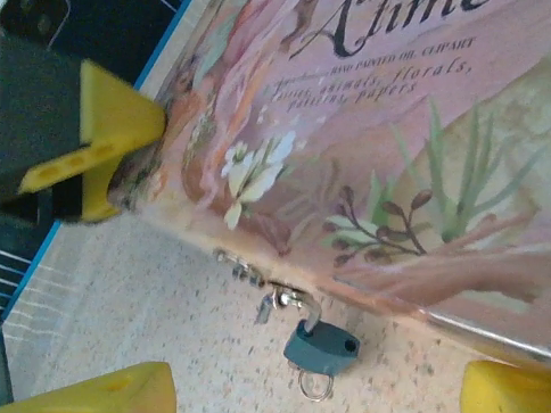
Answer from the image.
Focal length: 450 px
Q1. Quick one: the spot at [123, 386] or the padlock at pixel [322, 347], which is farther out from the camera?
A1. The padlock at pixel [322, 347].

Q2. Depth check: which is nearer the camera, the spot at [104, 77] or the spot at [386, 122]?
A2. The spot at [386, 122].

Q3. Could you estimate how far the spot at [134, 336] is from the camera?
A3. 32.4cm.

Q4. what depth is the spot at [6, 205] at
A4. 21.7cm.

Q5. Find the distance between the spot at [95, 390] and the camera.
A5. 8.0cm.

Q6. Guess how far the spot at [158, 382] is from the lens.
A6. 8.7cm.

